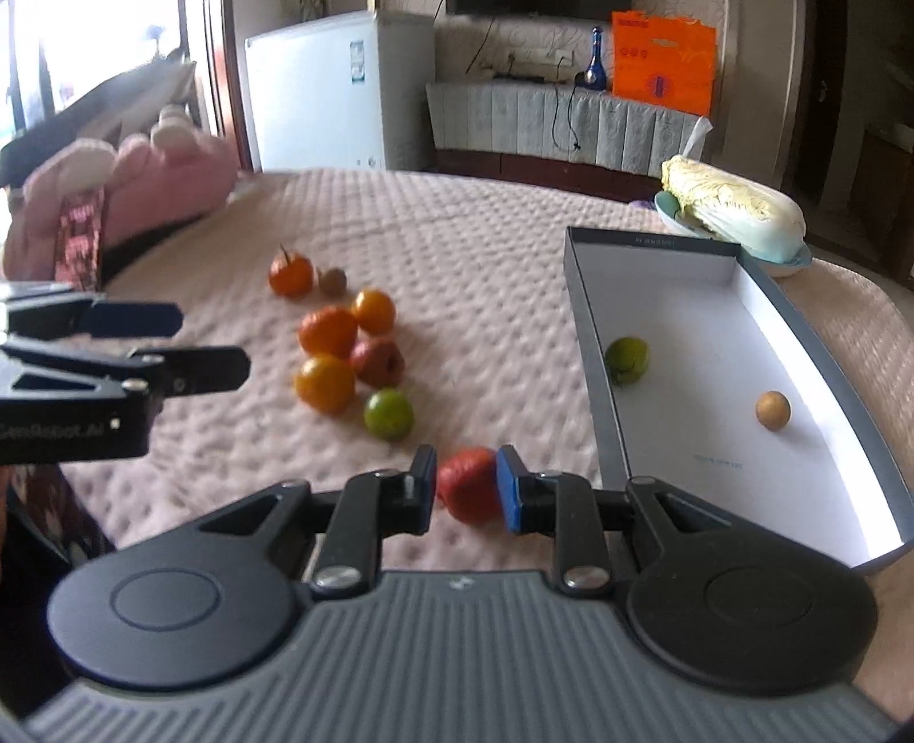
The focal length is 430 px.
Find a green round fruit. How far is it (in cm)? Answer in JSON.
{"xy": [627, 359], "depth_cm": 23.6}
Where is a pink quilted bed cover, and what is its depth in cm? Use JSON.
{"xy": [457, 228], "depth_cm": 43.2}
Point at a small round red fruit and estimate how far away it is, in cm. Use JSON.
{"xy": [470, 485], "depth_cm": 17.0}
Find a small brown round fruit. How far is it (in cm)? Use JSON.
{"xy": [773, 409], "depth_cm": 20.1}
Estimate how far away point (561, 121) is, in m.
1.517
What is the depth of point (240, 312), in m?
0.319
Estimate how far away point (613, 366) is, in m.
0.239
